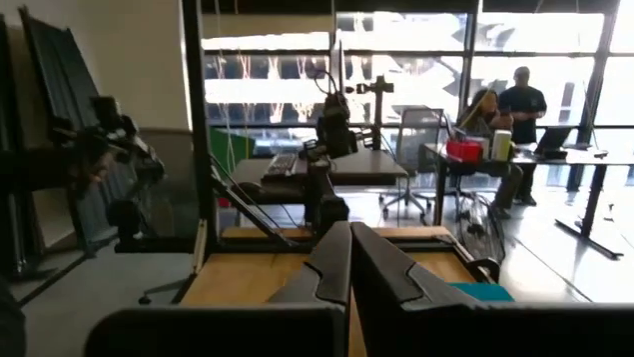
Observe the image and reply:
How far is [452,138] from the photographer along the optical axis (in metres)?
2.673

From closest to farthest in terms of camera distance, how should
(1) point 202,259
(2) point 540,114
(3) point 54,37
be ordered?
1. (1) point 202,259
2. (3) point 54,37
3. (2) point 540,114

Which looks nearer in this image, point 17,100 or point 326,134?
point 326,134

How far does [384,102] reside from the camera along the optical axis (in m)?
1.699

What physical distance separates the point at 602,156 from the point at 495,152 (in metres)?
0.954

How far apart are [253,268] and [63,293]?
2103mm

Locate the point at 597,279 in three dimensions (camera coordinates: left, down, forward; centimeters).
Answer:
(-205.9, 74.0, 230.9)

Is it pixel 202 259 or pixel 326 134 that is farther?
pixel 202 259

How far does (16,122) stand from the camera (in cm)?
239.7

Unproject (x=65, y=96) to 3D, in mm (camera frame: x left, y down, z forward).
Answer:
(2007, -653, 2591)

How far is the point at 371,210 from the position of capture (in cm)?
354.8

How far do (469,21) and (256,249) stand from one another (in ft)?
12.633

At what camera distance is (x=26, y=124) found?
2457 mm

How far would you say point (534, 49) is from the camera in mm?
3688

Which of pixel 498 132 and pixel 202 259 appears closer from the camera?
pixel 202 259

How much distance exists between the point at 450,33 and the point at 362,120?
1.514m

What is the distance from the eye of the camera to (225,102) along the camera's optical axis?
3.865 metres

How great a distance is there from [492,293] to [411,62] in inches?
138.79

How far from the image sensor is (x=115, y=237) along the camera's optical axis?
3.089 metres

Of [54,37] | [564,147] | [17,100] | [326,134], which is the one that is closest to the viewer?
[326,134]

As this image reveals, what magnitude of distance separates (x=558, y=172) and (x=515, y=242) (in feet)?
5.515

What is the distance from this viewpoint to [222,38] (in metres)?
3.678

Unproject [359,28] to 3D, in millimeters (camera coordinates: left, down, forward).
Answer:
(-492, -1712, 3674)
